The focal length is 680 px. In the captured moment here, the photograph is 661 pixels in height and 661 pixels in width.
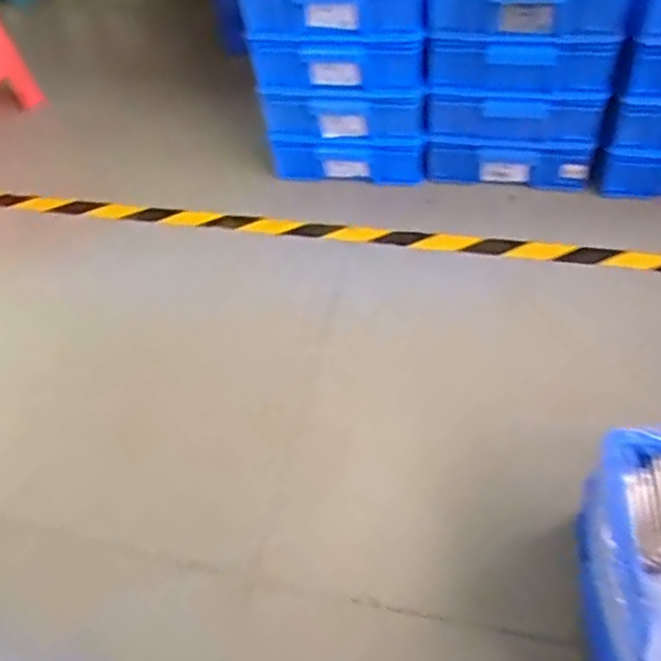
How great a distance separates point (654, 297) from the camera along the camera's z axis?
1.080 meters

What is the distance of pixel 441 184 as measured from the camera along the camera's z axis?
1.256m

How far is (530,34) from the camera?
3.210 ft

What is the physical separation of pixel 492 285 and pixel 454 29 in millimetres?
418

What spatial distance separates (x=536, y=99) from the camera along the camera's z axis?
1066mm

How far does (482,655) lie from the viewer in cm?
81.2

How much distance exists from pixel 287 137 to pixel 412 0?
1.156 ft

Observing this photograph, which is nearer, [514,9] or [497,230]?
[514,9]

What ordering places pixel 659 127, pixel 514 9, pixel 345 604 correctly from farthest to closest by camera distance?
pixel 659 127, pixel 514 9, pixel 345 604

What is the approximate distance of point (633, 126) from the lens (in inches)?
42.46

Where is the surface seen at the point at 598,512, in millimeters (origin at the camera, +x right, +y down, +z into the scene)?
(286, 193, 726)

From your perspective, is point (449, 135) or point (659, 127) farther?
point (449, 135)

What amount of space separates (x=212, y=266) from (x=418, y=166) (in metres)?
0.426

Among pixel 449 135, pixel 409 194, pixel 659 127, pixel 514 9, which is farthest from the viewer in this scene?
pixel 409 194

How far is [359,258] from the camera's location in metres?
1.161

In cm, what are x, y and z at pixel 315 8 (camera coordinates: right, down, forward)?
(-2.3, -50.0, 102.3)

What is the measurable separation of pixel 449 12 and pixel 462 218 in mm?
398

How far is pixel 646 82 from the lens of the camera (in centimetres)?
102.0

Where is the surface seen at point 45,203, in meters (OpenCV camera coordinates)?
(-0.558, -0.250, 1.330)

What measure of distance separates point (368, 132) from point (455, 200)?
21.1cm

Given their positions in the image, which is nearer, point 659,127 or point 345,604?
point 345,604

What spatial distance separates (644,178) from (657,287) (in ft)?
0.715

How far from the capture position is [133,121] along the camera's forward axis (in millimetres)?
1837
